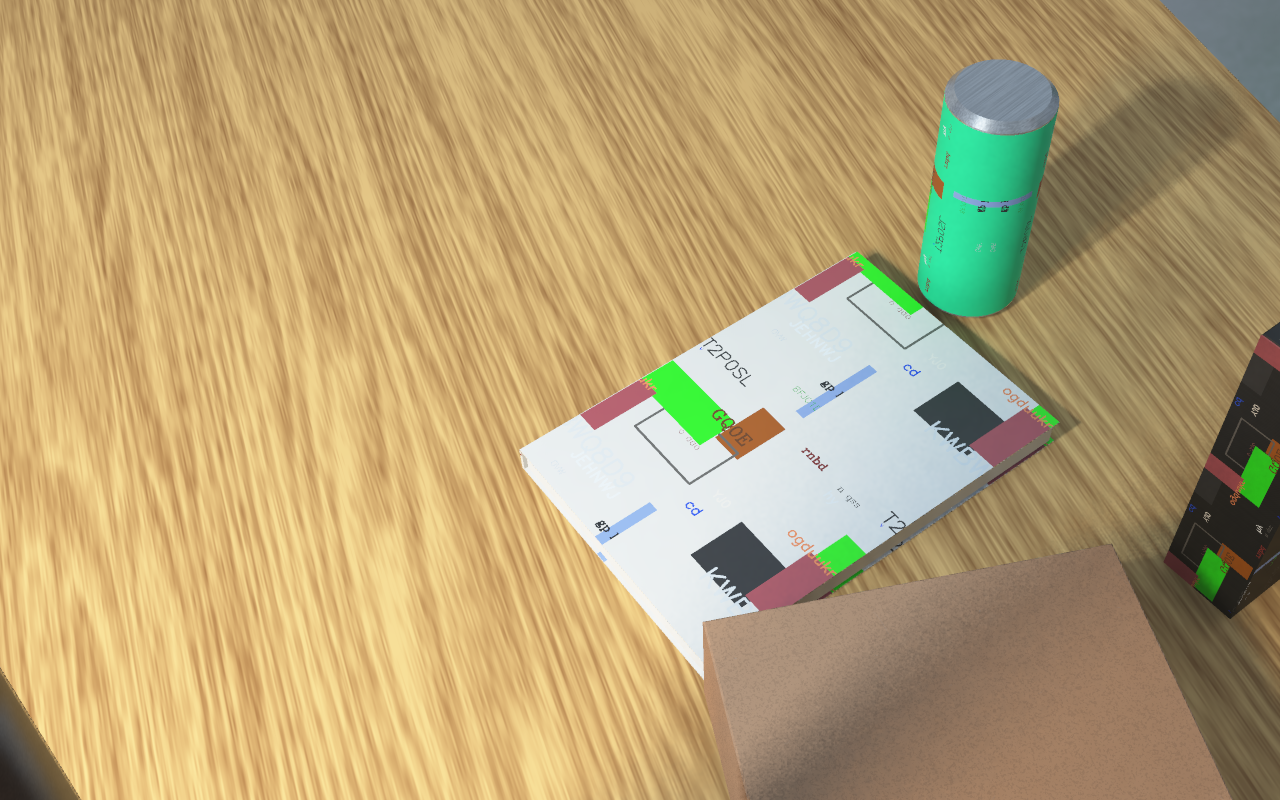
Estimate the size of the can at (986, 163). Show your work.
Physical size ~ 13.7 cm
Endpoints: (953, 314), (1010, 60)
Apparent size = sqrt((1010 - 953)**2 + (314 - 60)**2) = 260 px
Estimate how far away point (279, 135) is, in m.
0.896
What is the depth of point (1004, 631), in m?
0.590
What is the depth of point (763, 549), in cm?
67.5
